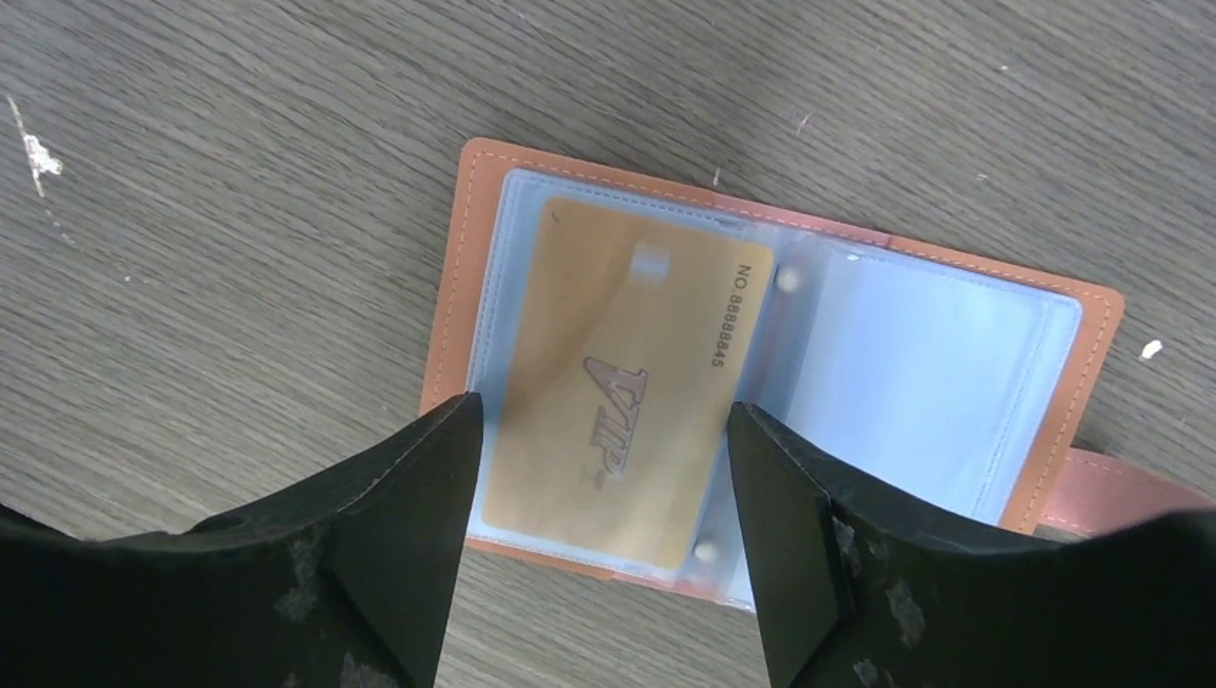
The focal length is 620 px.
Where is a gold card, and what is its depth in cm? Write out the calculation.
Location: (644, 294)
Opposite edges: (581, 546), (661, 222)
Apparent size = sqrt((661 - 581)^2 + (546 - 222)^2) = 334 px
True size ≈ 8.6 cm
Distance from the camera = focal length * true size / apparent size = 620 * 8.6 / 334 = 16.0 cm
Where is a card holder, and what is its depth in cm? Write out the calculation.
Location: (918, 350)
Opposite edges: (433, 332), (1055, 476)
Apparent size = sqrt((1055 - 433)^2 + (476 - 332)^2) = 638 px
True size ≈ 16.2 cm
Distance from the camera = focal length * true size / apparent size = 620 * 16.2 / 638 = 15.7 cm
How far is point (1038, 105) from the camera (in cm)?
13.9
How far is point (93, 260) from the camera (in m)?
0.16
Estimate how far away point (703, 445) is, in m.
0.15
